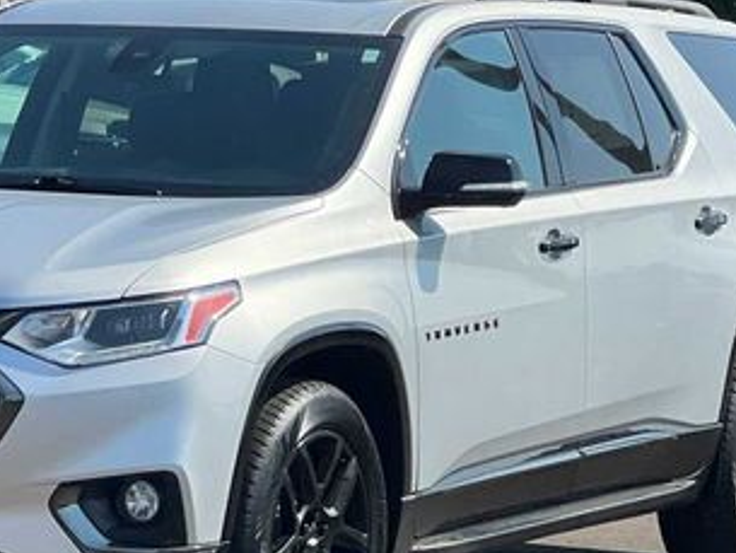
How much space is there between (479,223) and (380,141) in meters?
0.40

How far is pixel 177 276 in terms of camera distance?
729cm

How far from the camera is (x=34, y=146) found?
8425 mm

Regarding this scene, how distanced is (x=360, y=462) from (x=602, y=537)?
10.4ft

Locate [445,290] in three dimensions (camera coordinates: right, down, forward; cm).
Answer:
(21, 4, 821)

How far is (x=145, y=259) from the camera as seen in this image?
24.1ft

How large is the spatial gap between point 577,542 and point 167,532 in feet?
12.4

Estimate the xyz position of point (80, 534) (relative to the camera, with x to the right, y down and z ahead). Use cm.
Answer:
(-70, 63, 716)

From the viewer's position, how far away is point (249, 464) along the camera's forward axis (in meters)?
7.40

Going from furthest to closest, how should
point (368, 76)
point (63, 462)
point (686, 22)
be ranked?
point (686, 22), point (368, 76), point (63, 462)

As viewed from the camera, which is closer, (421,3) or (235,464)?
(235,464)

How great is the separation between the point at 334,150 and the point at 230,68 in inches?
19.8

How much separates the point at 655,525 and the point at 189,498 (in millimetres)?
4127

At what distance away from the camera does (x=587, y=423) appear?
8.90m

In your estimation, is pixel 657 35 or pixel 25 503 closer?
pixel 25 503

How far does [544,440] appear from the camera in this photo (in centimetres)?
869

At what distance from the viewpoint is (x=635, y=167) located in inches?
370

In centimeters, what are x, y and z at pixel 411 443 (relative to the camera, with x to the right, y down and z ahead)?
(12, 46, 807)

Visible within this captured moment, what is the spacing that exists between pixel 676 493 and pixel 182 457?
270cm

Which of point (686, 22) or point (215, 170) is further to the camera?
point (686, 22)

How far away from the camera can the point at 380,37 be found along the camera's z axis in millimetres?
8555

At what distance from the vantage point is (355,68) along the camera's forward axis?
27.8 ft

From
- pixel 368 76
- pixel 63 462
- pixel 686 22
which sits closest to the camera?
pixel 63 462
